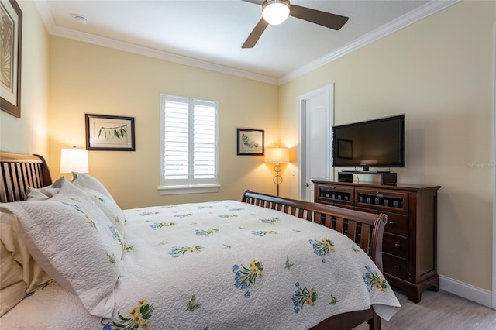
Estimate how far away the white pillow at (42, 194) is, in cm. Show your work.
Endpoints: (25, 193), (58, 192)
True size ≈ 17.0 cm
Size in the image = √((58 − 25)² + (193 − 192)²) = 33 px
Focal length ≈ 240 px
Depth = focal length × true size / size in the image = 240 × 17.0 / 33 = 123.6 cm
